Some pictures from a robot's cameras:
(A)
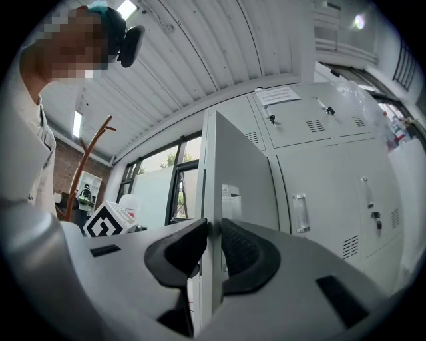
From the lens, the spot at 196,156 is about 1.58 metres away.
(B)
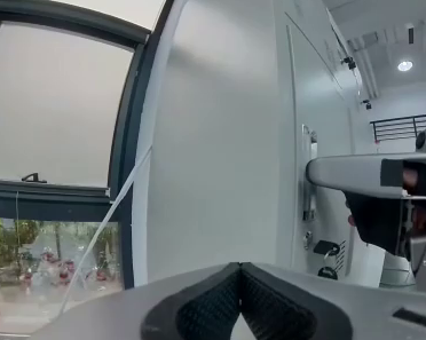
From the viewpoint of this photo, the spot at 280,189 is 0.14 metres away.
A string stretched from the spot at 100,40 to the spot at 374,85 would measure 6.73 metres.
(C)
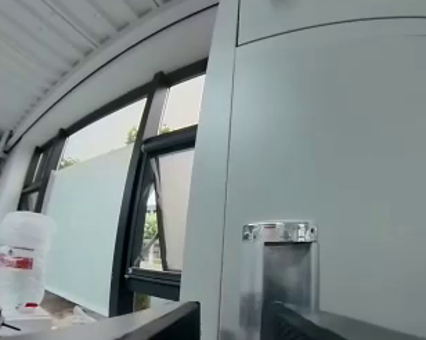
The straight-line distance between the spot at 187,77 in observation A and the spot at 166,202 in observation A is 1.89 metres.
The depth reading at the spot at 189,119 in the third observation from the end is 1.54 metres.
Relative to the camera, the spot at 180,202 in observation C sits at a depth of 1.23 metres.
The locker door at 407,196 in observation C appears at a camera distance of 0.08 metres.
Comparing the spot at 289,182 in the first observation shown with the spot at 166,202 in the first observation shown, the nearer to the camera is the spot at 289,182 in the first observation shown.
